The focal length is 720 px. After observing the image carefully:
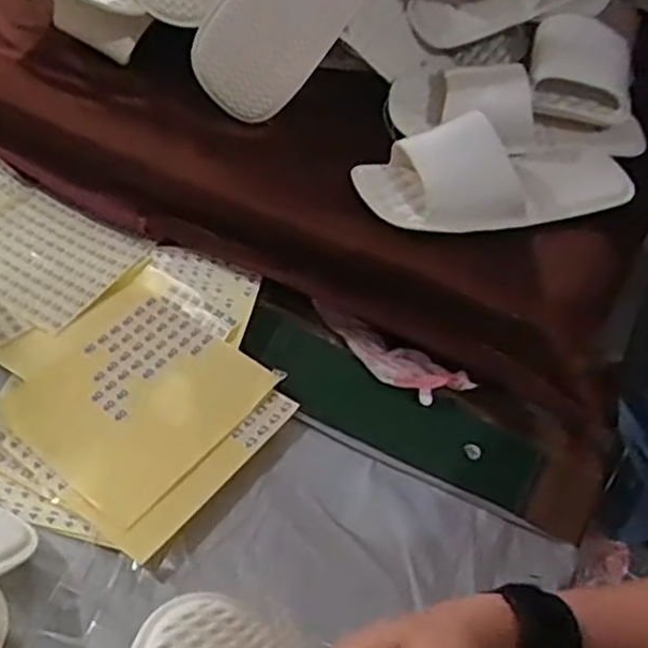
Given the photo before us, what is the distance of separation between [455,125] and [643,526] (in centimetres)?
76.6

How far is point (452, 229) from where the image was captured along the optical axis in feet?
1.871

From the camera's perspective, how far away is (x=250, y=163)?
63.5 cm

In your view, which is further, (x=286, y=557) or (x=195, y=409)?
(x=195, y=409)

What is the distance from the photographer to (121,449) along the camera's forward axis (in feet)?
1.788

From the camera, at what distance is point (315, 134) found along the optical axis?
0.705 meters

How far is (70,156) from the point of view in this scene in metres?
0.691

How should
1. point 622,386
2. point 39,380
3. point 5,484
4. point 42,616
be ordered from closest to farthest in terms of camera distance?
point 42,616
point 5,484
point 39,380
point 622,386

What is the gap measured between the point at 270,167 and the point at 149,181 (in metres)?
0.117

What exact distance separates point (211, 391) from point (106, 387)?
87mm

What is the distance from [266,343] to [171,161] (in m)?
0.190

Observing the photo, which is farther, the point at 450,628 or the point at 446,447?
the point at 446,447

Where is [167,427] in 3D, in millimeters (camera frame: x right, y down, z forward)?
(-123, 81, 561)

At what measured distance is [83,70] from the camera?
0.711 m

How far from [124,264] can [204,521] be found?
27.0 centimetres

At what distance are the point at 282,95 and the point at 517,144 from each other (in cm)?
22.7

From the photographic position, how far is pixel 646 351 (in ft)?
2.853

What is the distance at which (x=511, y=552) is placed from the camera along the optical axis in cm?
51.8

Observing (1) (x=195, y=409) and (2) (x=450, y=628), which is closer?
(2) (x=450, y=628)

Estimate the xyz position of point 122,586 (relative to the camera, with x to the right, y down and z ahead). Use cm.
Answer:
(-13.6, 17.7, 48.4)

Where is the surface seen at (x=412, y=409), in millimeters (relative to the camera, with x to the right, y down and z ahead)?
(72, 70, 588)

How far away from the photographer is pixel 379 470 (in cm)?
55.0

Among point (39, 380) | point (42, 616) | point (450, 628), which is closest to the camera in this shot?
point (450, 628)
